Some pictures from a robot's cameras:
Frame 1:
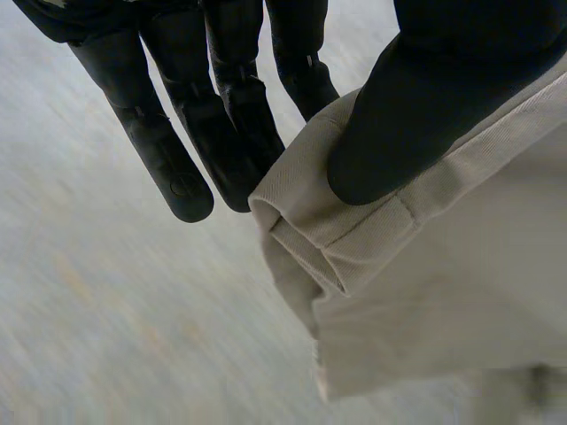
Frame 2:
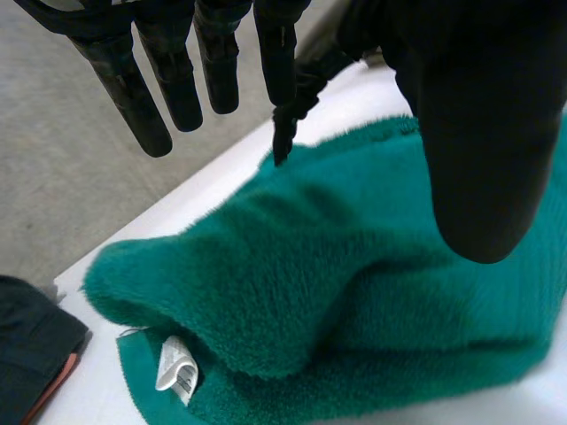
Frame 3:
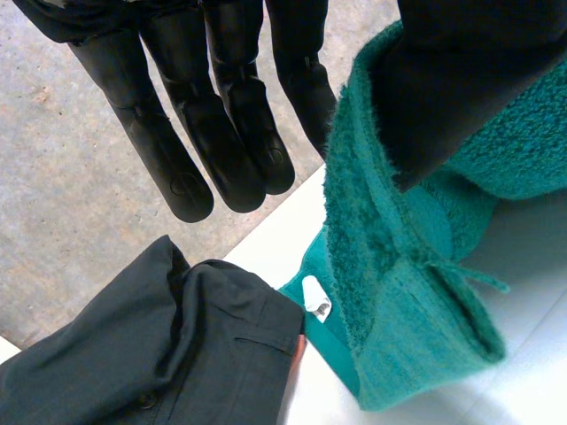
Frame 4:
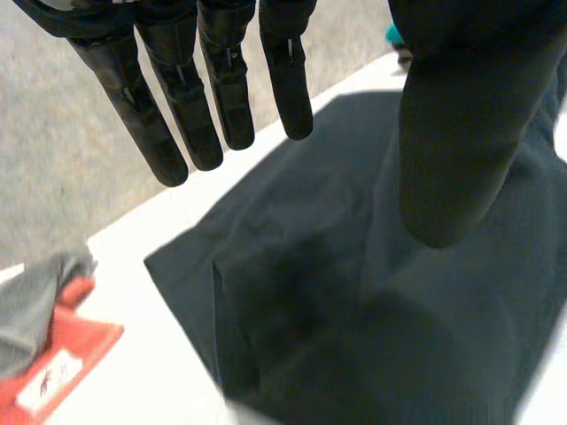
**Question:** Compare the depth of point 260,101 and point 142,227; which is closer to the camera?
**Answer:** point 142,227

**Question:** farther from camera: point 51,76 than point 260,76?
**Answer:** nope

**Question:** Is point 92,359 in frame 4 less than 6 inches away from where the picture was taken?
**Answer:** nope

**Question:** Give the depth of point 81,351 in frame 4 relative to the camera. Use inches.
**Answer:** 13.1

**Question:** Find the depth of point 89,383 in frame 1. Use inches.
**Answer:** 20.1

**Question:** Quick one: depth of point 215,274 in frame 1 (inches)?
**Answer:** 22.0

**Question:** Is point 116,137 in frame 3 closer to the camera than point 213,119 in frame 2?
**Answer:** yep

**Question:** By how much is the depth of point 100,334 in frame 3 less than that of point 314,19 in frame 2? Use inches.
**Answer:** 22.6

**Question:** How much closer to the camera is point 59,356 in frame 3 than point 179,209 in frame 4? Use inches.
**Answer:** 11.7

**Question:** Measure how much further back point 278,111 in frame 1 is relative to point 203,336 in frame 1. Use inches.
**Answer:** 4.5

